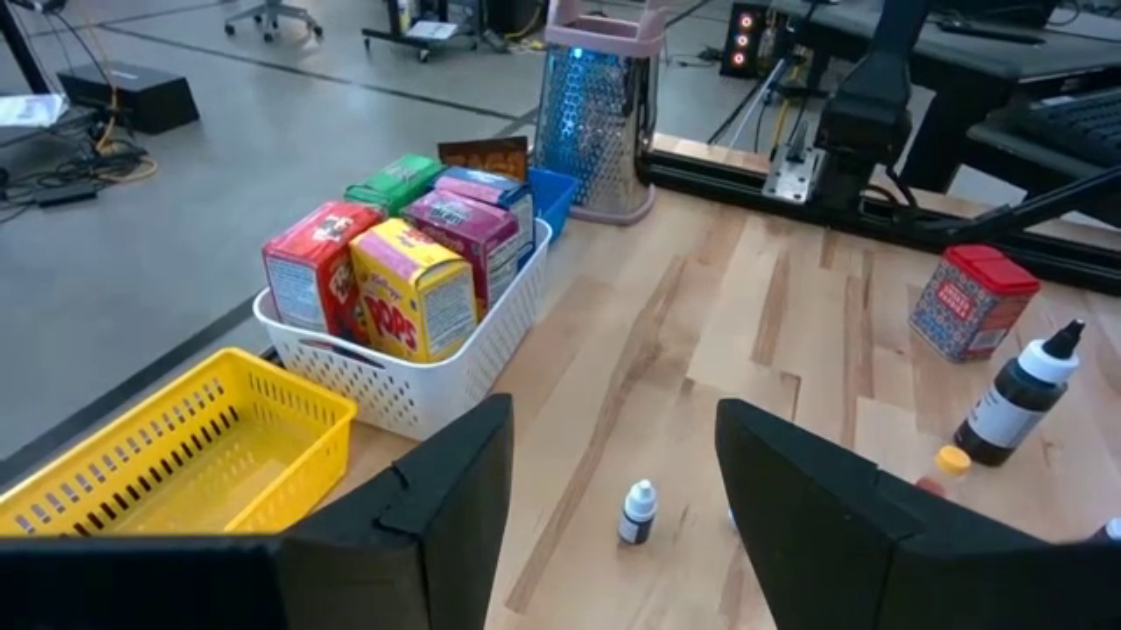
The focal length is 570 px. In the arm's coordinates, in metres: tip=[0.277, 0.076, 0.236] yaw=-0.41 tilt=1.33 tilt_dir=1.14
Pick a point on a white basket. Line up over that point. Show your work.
White basket: pixel (414, 396)
Going straight down, the gripper lands: below the image
Gap right in the image ≈ -0.091 m
Gap up in the image ≈ 0.181 m
Image right, in the arm's axes = (cos(yaw), sin(yaw)) = (cos(-0.41), sin(-0.41)) = (0.917, -0.399)
Image up, in the arm's axes = (-sin(yaw), cos(yaw)) = (0.399, 0.917)
Move = gap right * image right + gap up * image up = -0.091 * (0.917, -0.399) + 0.181 * (0.399, 0.917) = (-0.011, 0.202) m
Goal = tip + move = (0.277, 0.076) + (-0.011, 0.202) = (0.266, 0.278) m
Distance to move = sqrt((-0.011)^2 + 0.202^2) = 0.202 m
Lined up before moving (within 0.02 m)? 0.202 >= 0.02, so no
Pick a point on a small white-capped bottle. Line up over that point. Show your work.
Small white-capped bottle: pixel (640, 504)
Going straight down, the gripper lands: below the image
Gap right in the image ≈ 0.046 m
Gap up in the image ≈ 0.128 m
Image right, in the arm's axes = (cos(yaw), sin(yaw)) = (cos(-0.41), sin(-0.41)) = (0.917, -0.399)
Image up, in the arm's axes = (-sin(yaw), cos(yaw)) = (0.399, 0.917)
Move = gap right * image right + gap up * image up = 0.046 * (0.917, -0.399) + 0.128 * (0.399, 0.917) = (0.093, 0.099) m
Goal = tip + move = (0.277, 0.076) + (0.093, 0.099) = (0.370, 0.175) m
Distance to move = sqrt(0.093^2 + 0.099^2) = 0.136 m
Lined up before moving (within 0.02 m)? 0.136 >= 0.02, so no
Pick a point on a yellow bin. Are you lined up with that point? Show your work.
Yellow bin: pixel (219, 461)
Going straight down, the gripper lands: below the image
Gap right in the image ≈ -0.219 m
Gap up in the image ≈ 0.170 m
Image right, in the arm's axes = (cos(yaw), sin(yaw)) = (cos(-0.41), sin(-0.41)) = (0.917, -0.399)
Image up, in the arm's axes = (-sin(yaw), cos(yaw)) = (0.399, 0.917)
Move = gap right * image right + gap up * image up = -0.219 * (0.917, -0.399) + 0.170 * (0.399, 0.917) = (-0.133, 0.243) m
Goal = tip + move = (0.277, 0.076) + (-0.133, 0.243) = (0.144, 0.319) m
Distance to move = sqrt((-0.133)^2 + 0.243^2) = 0.277 m
Lined up (within 0.02 m)? 0.277 >= 0.02, so no
